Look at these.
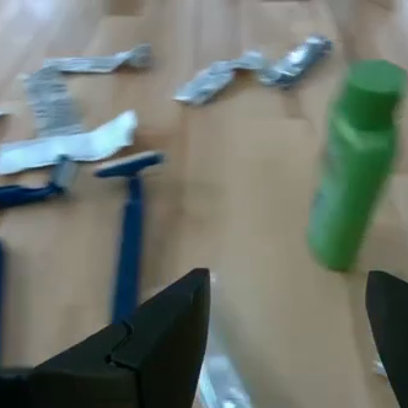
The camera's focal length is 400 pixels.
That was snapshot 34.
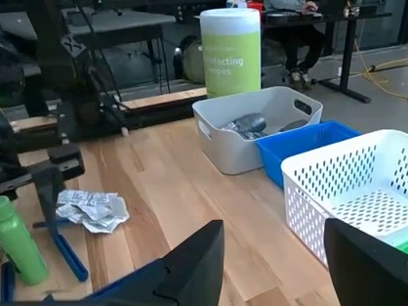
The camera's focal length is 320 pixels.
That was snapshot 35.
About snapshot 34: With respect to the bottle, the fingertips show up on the left side of the frame.
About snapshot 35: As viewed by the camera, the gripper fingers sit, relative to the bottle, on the right.
